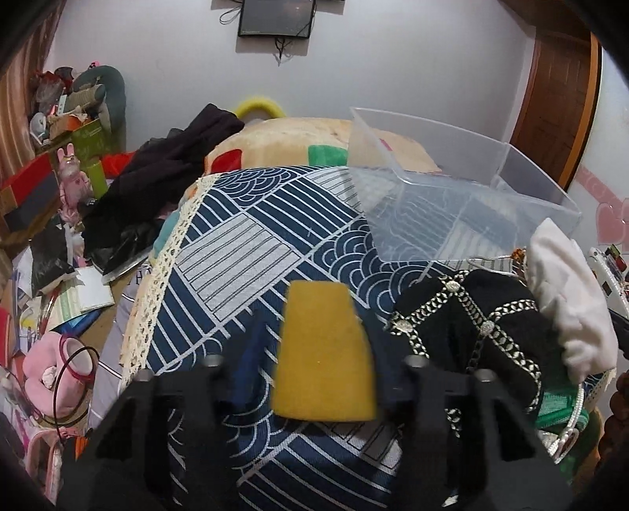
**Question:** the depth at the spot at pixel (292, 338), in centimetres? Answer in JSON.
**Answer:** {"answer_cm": 9.8}

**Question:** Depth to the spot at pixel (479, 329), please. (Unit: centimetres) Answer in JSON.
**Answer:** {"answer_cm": 9.7}

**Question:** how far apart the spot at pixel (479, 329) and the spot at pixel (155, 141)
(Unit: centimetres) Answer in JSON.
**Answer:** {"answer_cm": 99.0}

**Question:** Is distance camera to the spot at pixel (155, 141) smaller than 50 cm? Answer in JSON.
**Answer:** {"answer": false}

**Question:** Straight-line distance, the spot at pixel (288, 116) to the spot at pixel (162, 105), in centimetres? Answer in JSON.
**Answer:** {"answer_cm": 82.2}

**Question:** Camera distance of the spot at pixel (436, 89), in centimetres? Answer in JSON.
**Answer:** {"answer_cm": 126.1}

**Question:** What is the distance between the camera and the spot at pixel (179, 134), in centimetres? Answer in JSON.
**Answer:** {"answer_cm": 63.7}

